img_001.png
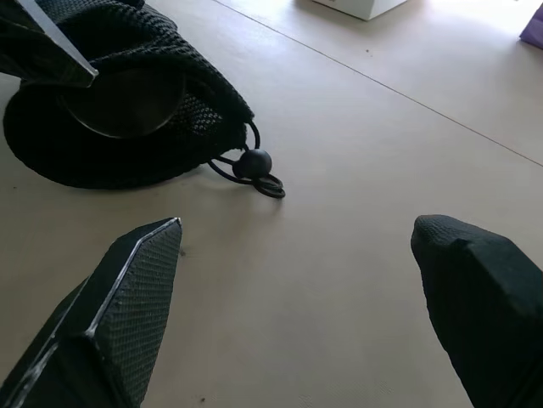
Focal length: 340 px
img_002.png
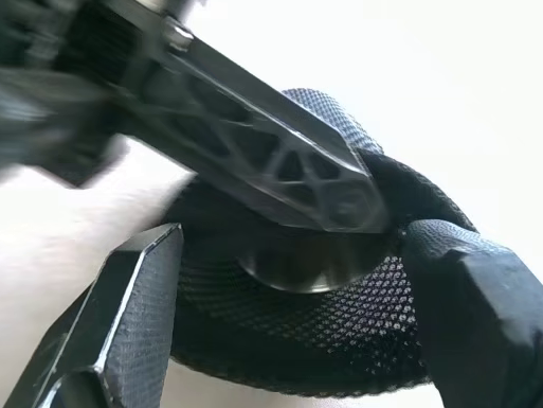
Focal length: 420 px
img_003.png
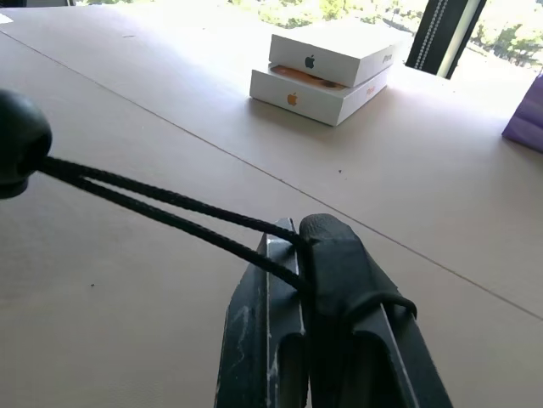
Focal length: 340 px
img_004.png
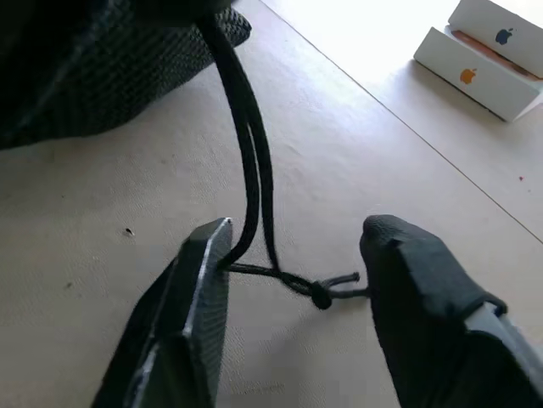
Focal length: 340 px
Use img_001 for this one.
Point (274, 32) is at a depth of 0.296 meters.
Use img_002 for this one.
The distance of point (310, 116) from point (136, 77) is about 0.038 meters.
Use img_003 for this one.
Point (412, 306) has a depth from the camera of 0.064 meters.
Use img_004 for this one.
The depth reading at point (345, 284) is 0.107 meters.
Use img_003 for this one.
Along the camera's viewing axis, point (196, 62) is 0.384 meters out.
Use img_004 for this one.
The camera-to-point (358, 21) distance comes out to 0.282 meters.
